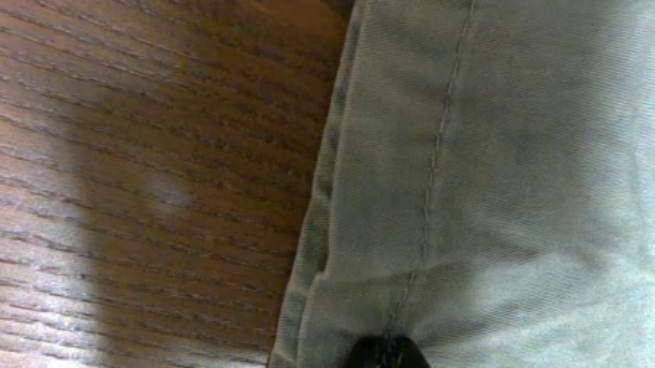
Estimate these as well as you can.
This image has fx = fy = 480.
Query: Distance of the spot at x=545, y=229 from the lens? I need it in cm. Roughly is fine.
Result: 10 cm
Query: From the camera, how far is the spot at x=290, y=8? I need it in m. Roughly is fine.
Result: 0.08 m
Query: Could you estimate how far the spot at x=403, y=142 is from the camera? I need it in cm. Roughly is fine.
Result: 9 cm
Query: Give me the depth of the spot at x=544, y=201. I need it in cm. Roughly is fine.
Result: 10 cm
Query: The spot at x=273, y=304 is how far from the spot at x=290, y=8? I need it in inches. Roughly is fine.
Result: 2 in
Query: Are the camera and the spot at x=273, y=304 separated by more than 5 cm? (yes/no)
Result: yes
